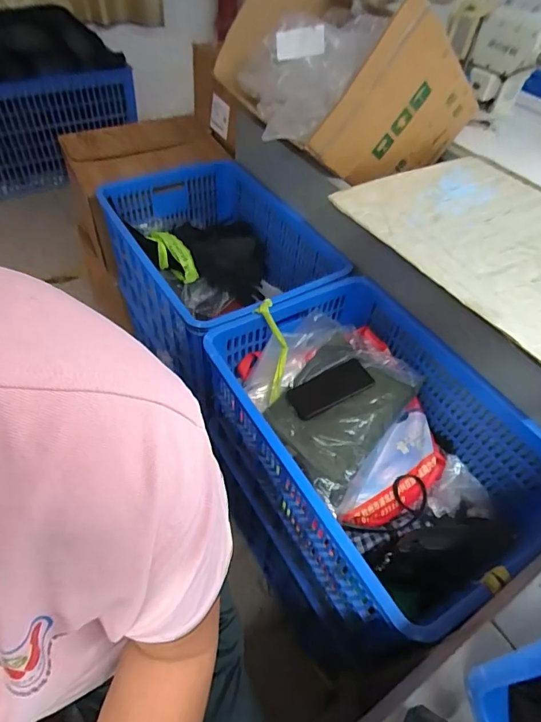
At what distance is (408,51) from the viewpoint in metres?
0.798

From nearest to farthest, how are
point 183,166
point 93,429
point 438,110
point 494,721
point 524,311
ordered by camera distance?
point 93,429
point 494,721
point 524,311
point 438,110
point 183,166

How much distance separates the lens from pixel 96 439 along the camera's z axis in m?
0.163

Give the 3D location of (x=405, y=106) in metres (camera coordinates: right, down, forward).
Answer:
(0.276, -0.520, 0.905)

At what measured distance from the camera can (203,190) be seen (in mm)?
1265

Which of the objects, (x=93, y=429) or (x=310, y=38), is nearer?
(x=93, y=429)

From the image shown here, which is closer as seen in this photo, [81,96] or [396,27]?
[396,27]

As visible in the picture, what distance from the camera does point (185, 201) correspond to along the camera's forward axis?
127.9 centimetres

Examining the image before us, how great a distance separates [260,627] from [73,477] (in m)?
1.078

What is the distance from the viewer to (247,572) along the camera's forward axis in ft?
3.666

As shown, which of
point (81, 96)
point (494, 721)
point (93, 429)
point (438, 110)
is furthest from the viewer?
point (81, 96)

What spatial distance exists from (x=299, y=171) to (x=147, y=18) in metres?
1.893

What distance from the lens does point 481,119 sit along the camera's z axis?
4.185ft

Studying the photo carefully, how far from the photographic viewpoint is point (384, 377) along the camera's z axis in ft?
2.926

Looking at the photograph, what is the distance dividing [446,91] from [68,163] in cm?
97.1

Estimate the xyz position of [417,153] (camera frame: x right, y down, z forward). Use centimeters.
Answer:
(34.6, -48.8, 104.5)

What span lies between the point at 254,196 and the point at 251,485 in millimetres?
728

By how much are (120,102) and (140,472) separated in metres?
2.177

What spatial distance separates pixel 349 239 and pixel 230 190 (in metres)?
0.453

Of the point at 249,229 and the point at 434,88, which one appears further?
the point at 249,229

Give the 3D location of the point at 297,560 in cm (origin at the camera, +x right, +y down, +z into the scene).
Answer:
(5.2, 37.9, 84.4)

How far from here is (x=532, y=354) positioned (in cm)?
65.0

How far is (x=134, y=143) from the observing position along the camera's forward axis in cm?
129.7
